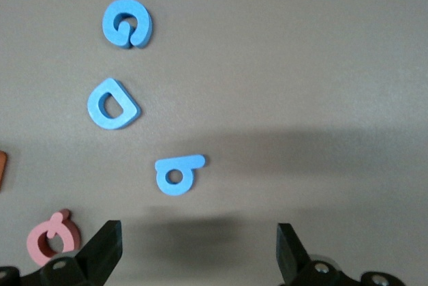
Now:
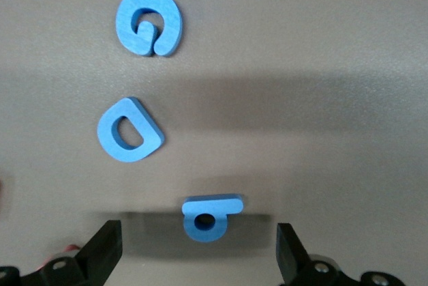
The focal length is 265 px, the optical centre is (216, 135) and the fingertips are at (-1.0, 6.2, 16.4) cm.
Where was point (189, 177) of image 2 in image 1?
[160, 141]
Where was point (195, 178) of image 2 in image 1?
[166, 141]
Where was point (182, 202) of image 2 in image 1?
[155, 160]
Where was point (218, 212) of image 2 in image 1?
[184, 167]
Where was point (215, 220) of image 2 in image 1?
[183, 175]
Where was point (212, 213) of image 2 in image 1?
[180, 168]
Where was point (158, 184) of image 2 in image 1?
[135, 148]
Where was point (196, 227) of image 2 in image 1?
[167, 182]
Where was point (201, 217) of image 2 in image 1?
[171, 173]
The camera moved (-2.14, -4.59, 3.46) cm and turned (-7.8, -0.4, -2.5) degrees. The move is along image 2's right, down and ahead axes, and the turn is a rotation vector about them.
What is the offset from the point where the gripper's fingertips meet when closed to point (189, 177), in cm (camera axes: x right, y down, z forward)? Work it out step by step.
Same point in image 1: (160, 141)
Lens distortion: small
Without the rotation = (160, 141) rotated by (7.8, 0.4, 2.5) degrees = (162, 102)
Parallax in y = 102 - 177 = -75 px
Pixels from centre = 102 - 135 = -33 px
Depth = (focal length × move down - pixels from centre × move ahead) / parallax = (265 × (-4.59) - (-33) × 3.46) / (-75) = (-1216.35 - (-114.18)) / (-75) = -1102.17 / (-75) = 14.7 cm
Right of the camera = (x - centre x) × depth / focal length = (189 - 216) × 14.7 / 265 = -1.5 cm
Down from the camera = (y - centre y) × depth / focal length = (177 - 135) × 14.7 / 265 = 2.3 cm
From the fingertips = (right, down, depth) - fingertips = (-1.5, 2.3, 14.7) - (-1.0, 6.2, 16.4) = (-0.5, -3.9, -1.7) cm
Would closing now pinch that exact spot? no
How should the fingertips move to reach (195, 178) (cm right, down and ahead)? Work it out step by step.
Same point in image 1: (166, 141)
Lens distortion: small
Without the rotation = (166, 141) rotated by (7.8, 0.4, 2.5) degrees = (168, 103)
Parallax in y = 103 - 178 = -75 px
Pixels from centre = 103 - 135 = -32 px
Depth = (focal length × move down - pixels from centre × move ahead) / parallax = (265 × (-4.59) - (-32) × 3.46) / (-75) = (-1216.35 - (-110.72)) / (-75) = -1105.63 / (-75) = 14.7 cm
Right of the camera = (x - centre x) × depth / focal length = (195 - 216) × 14.7 / 265 = -1.2 cm
Down from the camera = (y - centre y) × depth / focal length = (178 - 135) × 14.7 / 265 = 2.4 cm
From the fingertips = (right, down, depth) - fingertips = (-1.2, 2.4, 14.7) - (-1.0, 6.2, 16.4) = (-0.2, -3.8, -1.7) cm
Would closing now pinch that exact spot? no
